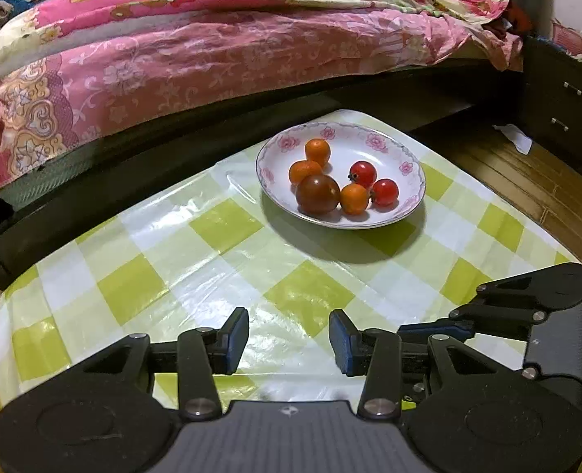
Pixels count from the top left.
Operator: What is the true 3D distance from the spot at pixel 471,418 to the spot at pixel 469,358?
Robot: 32 millimetres
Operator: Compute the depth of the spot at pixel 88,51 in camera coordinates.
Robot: 224 millimetres
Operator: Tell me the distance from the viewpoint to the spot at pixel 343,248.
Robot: 283 millimetres
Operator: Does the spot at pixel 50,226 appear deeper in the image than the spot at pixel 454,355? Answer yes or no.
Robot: yes
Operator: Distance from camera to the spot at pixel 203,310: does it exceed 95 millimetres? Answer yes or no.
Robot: yes
